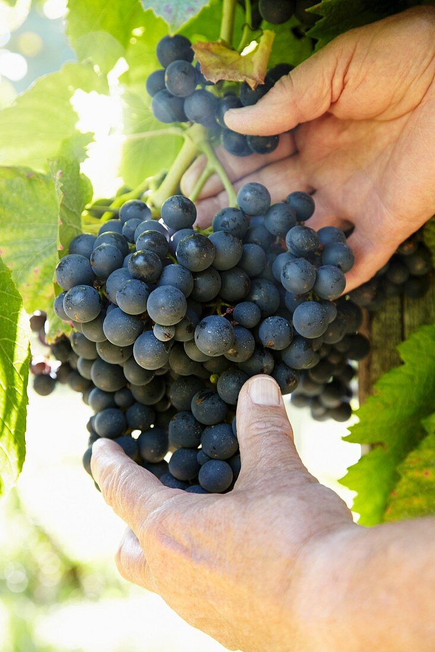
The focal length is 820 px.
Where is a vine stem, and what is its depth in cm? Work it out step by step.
Position in the image: (178, 167)
Edges: (154, 208), (200, 126)
Size in the image = √((200 - 154)² + (208 - 126)²) = 94 px
Real size ≈ 4.5 cm
Depth = focal length · real size / size in the image = 820 · 4.5 / 94 = 39.3 cm
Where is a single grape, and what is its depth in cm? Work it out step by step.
Position in the image: (185, 430)
Edges: (181, 411), (188, 447)
Size in the image = √((188 - 181)² + (447 - 411)²) = 37 px
Real size ≈ 1.5 cm
Depth = focal length · real size / size in the image = 820 · 1.5 / 37 = 33.2 cm
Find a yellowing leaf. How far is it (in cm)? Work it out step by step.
Position in the image: (235, 61)
Edges: (200, 63), (268, 59)
Size in the image = √((268 - 200)² + (63 - 59)²) = 68 px
Real size ≈ 2.9 cm
Depth = focal length · real size / size in the image = 820 · 2.9 / 68 = 35.0 cm
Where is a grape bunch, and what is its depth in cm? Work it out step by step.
Position in the image: (205, 326)
Edges: (75, 389), (351, 255)
Size in the image = √((351 - 75)² + (389 - 255)²) = 307 px
Real size ≈ 12.4 cm
Depth = focal length · real size / size in the image = 820 · 12.4 / 307 = 33.1 cm
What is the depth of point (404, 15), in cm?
35.1
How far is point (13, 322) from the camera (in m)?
0.334
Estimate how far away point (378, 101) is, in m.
0.365
